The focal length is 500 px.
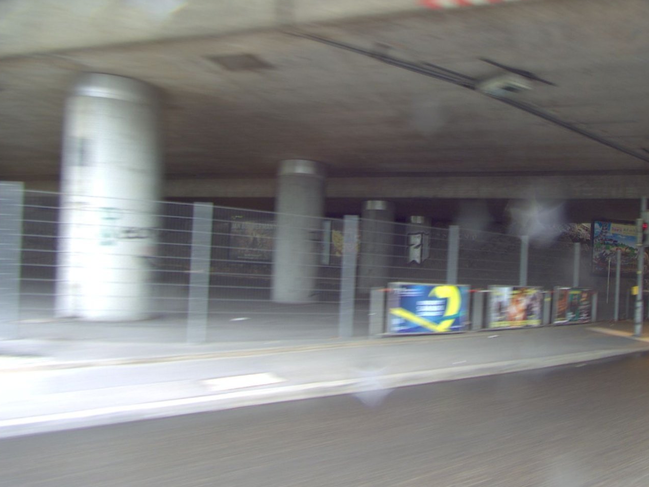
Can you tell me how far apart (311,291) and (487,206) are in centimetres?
1278

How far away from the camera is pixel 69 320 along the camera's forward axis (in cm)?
878

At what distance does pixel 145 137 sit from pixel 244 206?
2374 centimetres

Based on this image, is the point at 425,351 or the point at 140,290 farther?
the point at 140,290

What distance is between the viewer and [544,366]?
7746 millimetres

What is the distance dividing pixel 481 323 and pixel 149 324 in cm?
644

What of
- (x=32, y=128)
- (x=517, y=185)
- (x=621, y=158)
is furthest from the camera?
(x=517, y=185)

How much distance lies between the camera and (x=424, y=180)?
21384mm

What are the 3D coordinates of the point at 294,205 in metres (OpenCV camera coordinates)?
(-0.92, -1.17, 16.26)

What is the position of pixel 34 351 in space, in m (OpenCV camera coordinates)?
(-3.83, 1.39, 7.05)

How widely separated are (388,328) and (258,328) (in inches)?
91.3

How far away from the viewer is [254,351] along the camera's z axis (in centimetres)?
762

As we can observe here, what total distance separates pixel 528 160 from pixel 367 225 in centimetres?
1013

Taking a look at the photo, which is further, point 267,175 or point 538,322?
point 267,175

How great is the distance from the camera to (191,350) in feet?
24.0

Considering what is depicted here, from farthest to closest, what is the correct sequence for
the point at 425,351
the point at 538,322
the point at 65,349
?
the point at 538,322, the point at 425,351, the point at 65,349

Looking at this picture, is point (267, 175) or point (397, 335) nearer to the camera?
point (397, 335)

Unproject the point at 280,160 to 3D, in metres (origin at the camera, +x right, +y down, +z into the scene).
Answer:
(-1.38, -2.57, 16.49)

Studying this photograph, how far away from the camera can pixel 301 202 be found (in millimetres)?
16271

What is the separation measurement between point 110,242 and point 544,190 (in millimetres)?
16092

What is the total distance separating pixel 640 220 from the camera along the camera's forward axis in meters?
11.4

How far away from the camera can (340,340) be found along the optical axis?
8364 millimetres

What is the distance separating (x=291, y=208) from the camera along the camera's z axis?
16.3 meters
